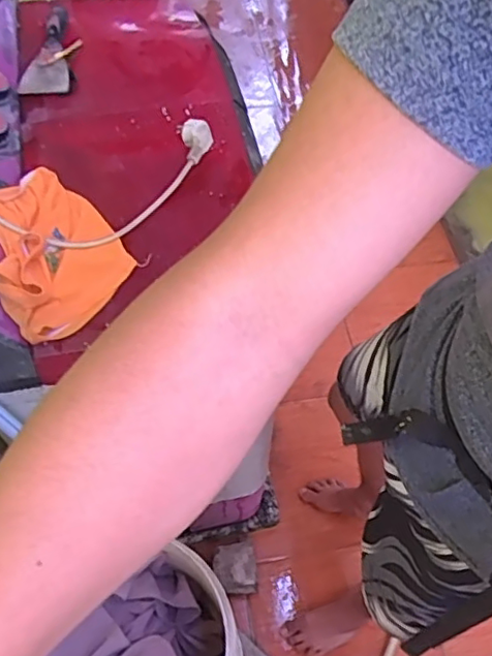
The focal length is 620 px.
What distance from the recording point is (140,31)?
3.468ft

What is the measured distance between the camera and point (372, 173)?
216 mm

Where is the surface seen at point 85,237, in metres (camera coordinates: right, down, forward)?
(-0.199, -0.112, 0.791)

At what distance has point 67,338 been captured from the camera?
71.6cm

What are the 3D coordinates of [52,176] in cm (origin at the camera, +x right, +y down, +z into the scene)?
(-25.1, -19.5, 83.3)

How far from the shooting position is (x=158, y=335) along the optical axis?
0.23 meters

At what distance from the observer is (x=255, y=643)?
52.15 inches

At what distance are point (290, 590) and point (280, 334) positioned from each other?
1283mm

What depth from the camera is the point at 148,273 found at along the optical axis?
2.525 ft

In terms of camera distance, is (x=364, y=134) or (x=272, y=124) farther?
(x=272, y=124)

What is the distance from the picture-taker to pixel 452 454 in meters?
0.52

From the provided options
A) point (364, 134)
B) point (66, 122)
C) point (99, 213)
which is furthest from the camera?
point (66, 122)

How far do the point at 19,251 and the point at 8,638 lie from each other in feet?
1.95

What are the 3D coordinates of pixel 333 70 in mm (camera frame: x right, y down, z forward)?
(31, -90, 226)

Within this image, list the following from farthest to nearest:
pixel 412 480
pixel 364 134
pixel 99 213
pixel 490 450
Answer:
pixel 99 213, pixel 412 480, pixel 490 450, pixel 364 134

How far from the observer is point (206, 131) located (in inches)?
34.08

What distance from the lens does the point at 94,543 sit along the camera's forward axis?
0.22 metres

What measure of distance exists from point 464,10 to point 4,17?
3.327 feet

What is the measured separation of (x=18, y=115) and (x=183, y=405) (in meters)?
0.82

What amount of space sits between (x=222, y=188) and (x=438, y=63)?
66.3cm

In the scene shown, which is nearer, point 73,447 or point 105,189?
point 73,447

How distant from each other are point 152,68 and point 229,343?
867 mm
